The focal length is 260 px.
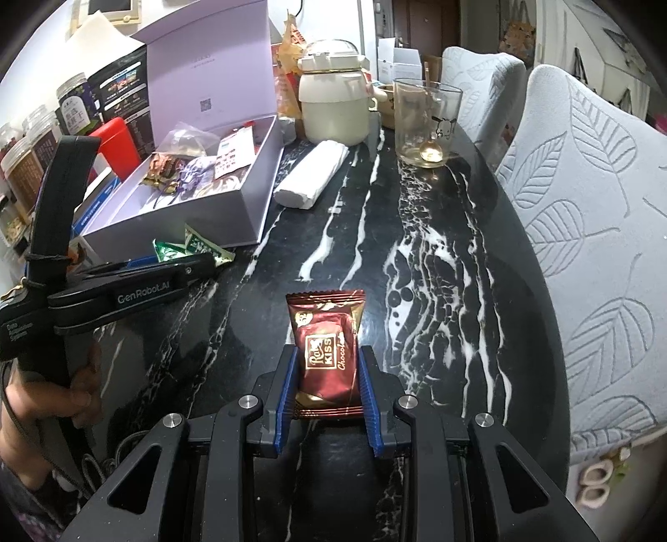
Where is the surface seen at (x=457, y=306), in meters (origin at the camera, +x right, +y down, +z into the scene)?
(0.093, 0.016, 0.169)

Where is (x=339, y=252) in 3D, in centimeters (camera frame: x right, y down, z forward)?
(0.9, -2.6, 20.9)

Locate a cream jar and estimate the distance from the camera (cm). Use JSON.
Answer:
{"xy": [334, 100], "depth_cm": 26.5}

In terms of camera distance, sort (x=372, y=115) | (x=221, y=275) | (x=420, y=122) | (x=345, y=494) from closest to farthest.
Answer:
(x=345, y=494), (x=221, y=275), (x=420, y=122), (x=372, y=115)

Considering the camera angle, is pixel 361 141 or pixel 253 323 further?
pixel 361 141

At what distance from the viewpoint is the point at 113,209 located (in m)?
0.242

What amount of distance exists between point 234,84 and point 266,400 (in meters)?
0.407

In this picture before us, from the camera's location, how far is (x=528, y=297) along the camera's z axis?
0.166 m

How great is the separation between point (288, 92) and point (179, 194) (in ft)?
0.708

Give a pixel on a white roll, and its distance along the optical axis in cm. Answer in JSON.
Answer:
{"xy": [313, 175], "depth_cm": 25.5}

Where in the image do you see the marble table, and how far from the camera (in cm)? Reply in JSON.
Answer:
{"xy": [438, 259], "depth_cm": 19.7}

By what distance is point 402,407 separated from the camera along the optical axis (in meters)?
0.074

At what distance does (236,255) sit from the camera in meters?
0.219

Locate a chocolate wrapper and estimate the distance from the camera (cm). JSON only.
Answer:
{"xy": [327, 355], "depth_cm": 11.4}

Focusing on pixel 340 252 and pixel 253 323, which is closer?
pixel 253 323

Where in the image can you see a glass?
(425, 121)

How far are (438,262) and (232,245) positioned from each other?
18.1 centimetres

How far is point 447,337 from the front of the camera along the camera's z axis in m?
0.156

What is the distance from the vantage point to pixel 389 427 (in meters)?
0.069

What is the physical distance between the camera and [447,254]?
199mm

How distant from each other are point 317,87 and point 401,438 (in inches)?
13.86

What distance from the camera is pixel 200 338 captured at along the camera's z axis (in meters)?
0.171
